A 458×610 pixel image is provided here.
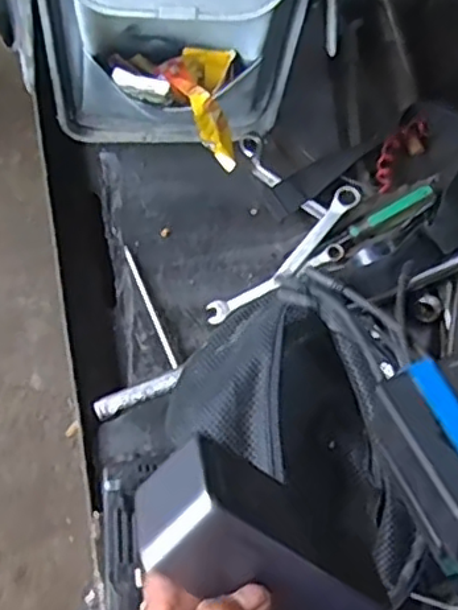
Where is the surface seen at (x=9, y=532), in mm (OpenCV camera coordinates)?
(-358, 371, 1238)

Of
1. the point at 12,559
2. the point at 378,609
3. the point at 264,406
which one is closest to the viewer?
the point at 378,609

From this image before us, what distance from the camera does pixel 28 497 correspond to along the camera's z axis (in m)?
1.273

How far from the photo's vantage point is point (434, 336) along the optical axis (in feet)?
2.098

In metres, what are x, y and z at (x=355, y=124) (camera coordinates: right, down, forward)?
(0.125, -0.178, 0.714)

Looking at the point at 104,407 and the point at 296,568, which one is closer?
the point at 296,568

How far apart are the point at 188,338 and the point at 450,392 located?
0.335m

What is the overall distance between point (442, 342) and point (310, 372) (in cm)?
14.9

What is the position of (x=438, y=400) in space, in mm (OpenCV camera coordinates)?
(95, 43, 335)

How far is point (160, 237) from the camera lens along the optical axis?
67.3 centimetres

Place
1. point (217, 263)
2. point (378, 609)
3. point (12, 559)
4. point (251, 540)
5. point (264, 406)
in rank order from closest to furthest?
1. point (251, 540)
2. point (378, 609)
3. point (264, 406)
4. point (217, 263)
5. point (12, 559)

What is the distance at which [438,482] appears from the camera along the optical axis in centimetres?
31.0

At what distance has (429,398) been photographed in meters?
0.338

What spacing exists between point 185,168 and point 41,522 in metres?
0.750

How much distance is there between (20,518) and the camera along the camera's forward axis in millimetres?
1251

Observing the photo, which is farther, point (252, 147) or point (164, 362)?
point (252, 147)

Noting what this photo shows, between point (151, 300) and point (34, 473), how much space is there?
2.465 ft

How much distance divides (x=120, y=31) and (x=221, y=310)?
0.800 ft

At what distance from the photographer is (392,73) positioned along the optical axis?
71.8 centimetres

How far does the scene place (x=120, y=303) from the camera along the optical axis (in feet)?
2.188

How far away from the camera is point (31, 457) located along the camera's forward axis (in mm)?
1297

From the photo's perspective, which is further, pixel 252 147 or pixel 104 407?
pixel 252 147

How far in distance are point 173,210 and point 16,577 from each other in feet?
2.578
